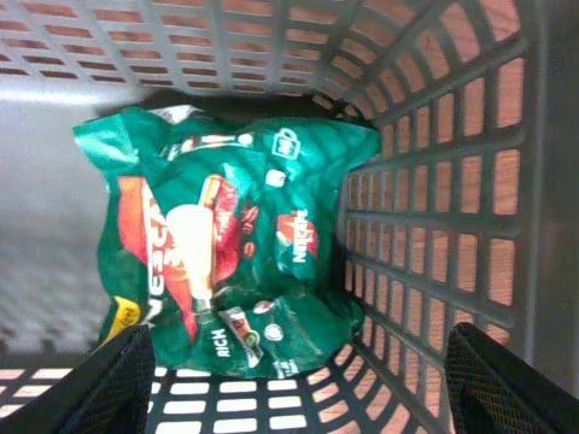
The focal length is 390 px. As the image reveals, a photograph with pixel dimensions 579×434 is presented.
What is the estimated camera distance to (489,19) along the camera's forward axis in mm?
149

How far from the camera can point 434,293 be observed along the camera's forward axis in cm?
19.9

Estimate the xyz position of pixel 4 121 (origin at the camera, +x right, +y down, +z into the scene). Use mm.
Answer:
(-233, -79, 328)

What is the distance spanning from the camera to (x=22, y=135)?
330 mm

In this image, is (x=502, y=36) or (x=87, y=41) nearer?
(x=502, y=36)

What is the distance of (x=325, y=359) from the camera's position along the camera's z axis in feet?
0.88

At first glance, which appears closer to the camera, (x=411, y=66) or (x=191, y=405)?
(x=411, y=66)

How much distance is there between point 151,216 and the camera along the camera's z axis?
0.867 feet

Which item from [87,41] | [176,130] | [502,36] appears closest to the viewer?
[502,36]

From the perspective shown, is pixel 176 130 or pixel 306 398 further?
pixel 176 130

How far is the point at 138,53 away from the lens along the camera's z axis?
0.25 meters

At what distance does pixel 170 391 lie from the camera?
267mm

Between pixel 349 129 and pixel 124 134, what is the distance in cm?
16.5

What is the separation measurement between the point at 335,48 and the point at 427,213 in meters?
0.10

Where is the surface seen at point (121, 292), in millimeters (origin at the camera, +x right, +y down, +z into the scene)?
(-128, 58, 304)

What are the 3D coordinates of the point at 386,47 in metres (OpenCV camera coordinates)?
(0.051, -0.089, 0.203)

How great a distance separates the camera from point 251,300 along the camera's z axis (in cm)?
26.7

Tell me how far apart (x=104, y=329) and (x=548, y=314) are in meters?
0.31

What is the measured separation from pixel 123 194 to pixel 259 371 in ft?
0.56

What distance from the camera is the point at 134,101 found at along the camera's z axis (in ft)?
1.07

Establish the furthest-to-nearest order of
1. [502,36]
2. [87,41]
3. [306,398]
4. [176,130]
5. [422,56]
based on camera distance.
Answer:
[176,130] → [306,398] → [87,41] → [422,56] → [502,36]

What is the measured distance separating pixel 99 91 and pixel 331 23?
216 millimetres

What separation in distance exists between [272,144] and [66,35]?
134mm
